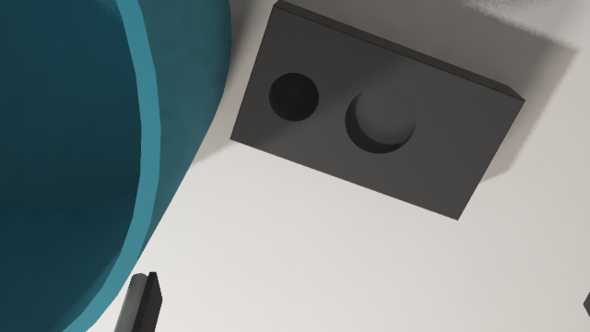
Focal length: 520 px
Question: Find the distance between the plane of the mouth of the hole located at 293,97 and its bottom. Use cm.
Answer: 1

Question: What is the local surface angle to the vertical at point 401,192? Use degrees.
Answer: 90

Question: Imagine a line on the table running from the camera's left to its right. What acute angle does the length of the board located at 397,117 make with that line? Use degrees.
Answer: 20

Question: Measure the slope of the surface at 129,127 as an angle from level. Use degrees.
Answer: 0

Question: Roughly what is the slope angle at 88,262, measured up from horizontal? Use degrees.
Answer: 88

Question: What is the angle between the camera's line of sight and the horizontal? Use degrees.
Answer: 66

